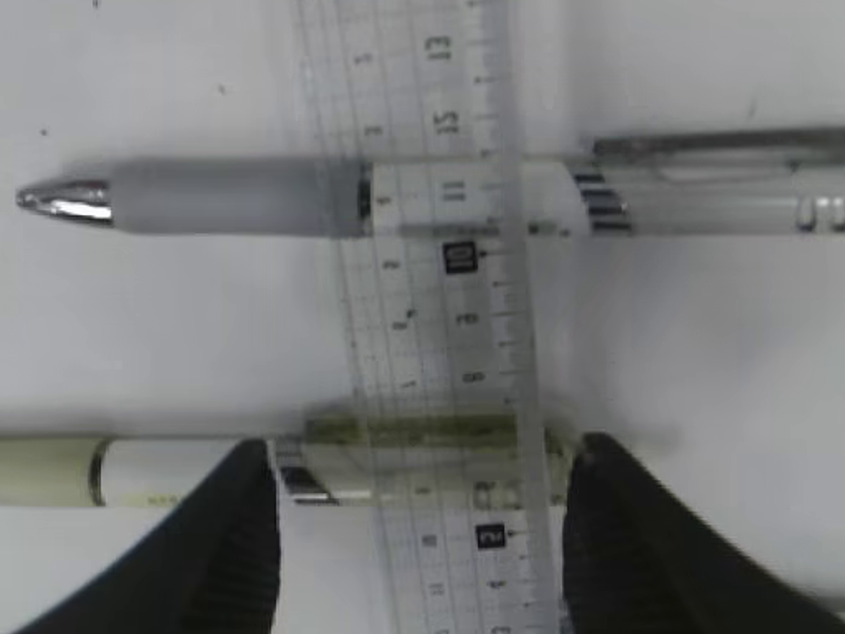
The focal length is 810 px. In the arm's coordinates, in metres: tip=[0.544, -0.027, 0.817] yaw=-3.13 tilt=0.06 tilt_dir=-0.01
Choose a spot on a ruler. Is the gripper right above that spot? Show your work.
Ruler: at (399, 10)
Spot straight below the gripper: (419, 402)
Offset right in the picture ~ -0.003 m
Offset up in the picture ~ 0.061 m
Picture right, in the arm's axes = (cos(yaw), sin(yaw)) = (cos(-3.13), sin(-3.13)) = (-1.000, -0.012)
Picture up, in the arm's axes = (-sin(yaw), cos(yaw)) = (0.012, -1.000)
Move = offset right * picture right + offset up * picture up = -0.003 * (-1.000, -0.012) + 0.061 * (0.012, -1.000) = (0.004, -0.061) m
Goal = tip + move = (0.544, -0.027) + (0.004, -0.061) = (0.548, -0.088) m
Distance to move = sqrt(0.004**2 + (-0.061)**2) = 0.061 m
Lined up (within 0.02 m)? 0.061 >= 0.02, so no
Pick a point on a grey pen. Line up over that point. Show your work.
Grey pen: at (796, 179)
Spot straight below the gripper: (419, 402)
Offset right in the picture ~ 0.056 m
Offset up in the picture ~ 0.038 m
Picture right, in the arm's axes = (cos(yaw), sin(yaw)) = (cos(-3.13), sin(-3.13)) = (-1.000, -0.012)
Picture up, in the arm's axes = (-sin(yaw), cos(yaw)) = (0.012, -1.000)
Move = offset right * picture right + offset up * picture up = 0.056 * (-1.000, -0.012) + 0.038 * (0.012, -1.000) = (-0.056, -0.039) m
Goal = tip + move = (0.544, -0.027) + (-0.056, -0.039) = (0.488, -0.066) m
Distance to move = sqrt((-0.056)**2 + (-0.039)**2) = 0.068 m
Lined up before moving (within 0.02 m)? 0.068 >= 0.02, so no
